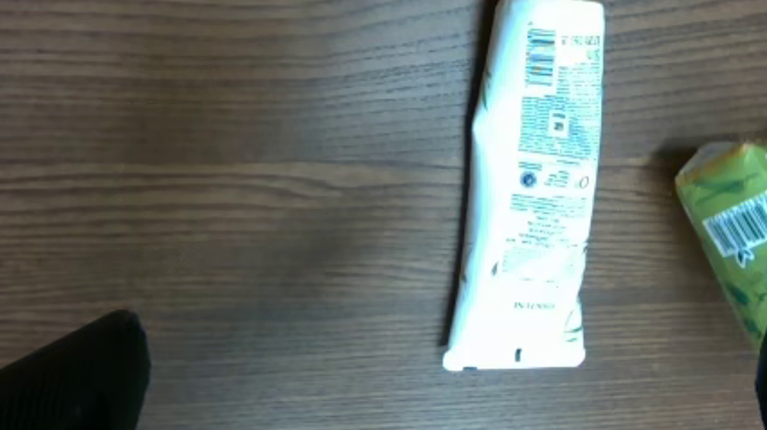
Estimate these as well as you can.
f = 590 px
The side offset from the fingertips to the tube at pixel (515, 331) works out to 0.036 m right.
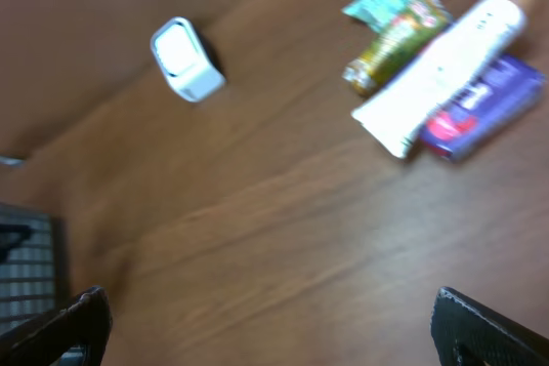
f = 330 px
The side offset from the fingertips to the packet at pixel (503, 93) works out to 0.250 m right.
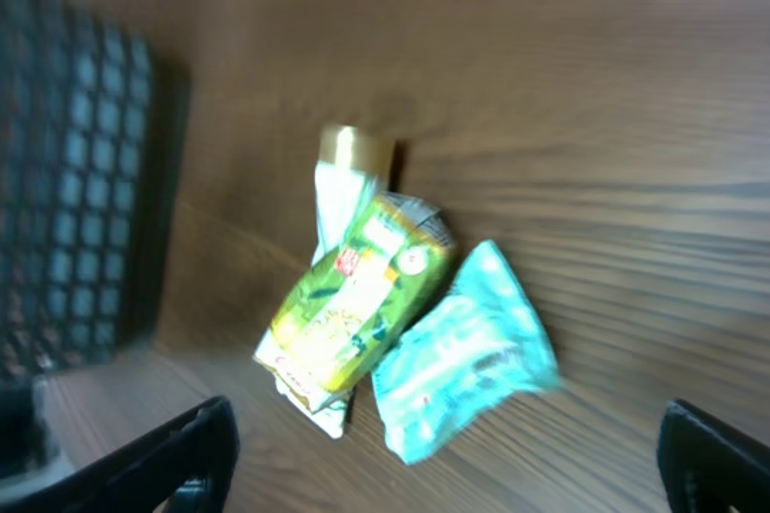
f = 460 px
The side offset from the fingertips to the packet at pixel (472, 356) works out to 0.014 m right.
